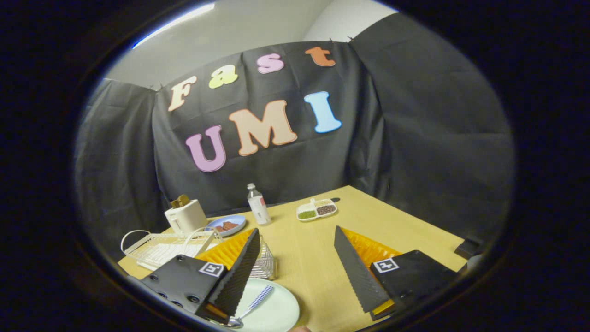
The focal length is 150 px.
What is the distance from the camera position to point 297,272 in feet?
0.83

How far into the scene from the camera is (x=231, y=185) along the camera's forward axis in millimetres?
947

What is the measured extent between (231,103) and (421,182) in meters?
1.29

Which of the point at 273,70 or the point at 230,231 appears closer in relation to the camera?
the point at 230,231

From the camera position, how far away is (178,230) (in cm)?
45.0

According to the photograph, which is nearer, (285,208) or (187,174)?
(285,208)

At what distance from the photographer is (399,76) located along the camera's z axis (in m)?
0.54

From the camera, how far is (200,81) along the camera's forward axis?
2.590 feet

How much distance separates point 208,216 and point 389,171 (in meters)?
1.30

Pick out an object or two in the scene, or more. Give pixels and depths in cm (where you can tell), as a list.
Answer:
- blue plate (227, 225): 58.3 cm
- white dish rack (166, 249)
- pale green plate (276, 311)
- wire basket (265, 263)
- small bottle (258, 204): 55.0 cm
- white toaster (185, 216): 49.5 cm

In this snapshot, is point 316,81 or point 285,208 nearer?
point 285,208

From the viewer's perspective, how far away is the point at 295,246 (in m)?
0.37

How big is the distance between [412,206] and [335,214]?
0.54 m

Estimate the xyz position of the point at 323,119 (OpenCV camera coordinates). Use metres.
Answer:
(0.148, -0.367, 0.863)

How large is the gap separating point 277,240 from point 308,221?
148 mm

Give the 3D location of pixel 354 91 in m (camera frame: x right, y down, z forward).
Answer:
(0.345, -0.578, 0.773)

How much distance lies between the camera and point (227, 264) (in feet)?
0.25

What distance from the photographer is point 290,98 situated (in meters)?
0.87
